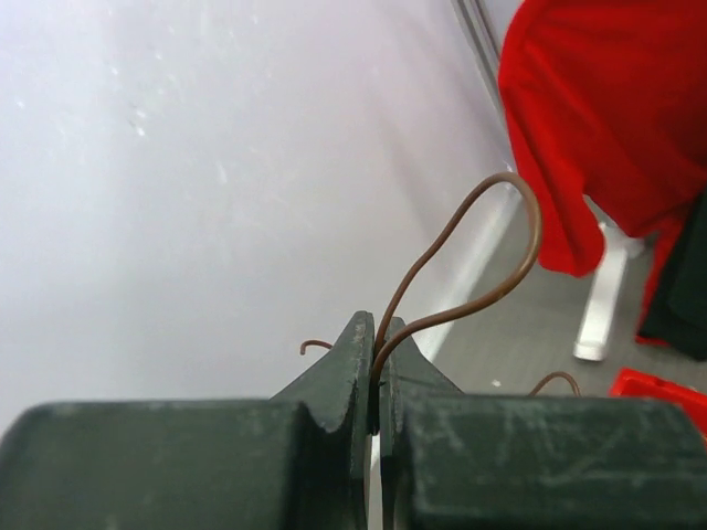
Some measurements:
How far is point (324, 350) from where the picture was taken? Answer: That's 57.2 centimeters.
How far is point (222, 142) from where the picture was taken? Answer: That's 46.1 centimeters.
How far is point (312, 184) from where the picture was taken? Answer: That's 53.4 centimeters.
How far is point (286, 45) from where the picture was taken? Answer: That's 49.3 centimeters.
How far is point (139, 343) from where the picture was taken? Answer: That's 43.3 centimeters.
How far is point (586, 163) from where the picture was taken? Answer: That's 44.1 centimeters.
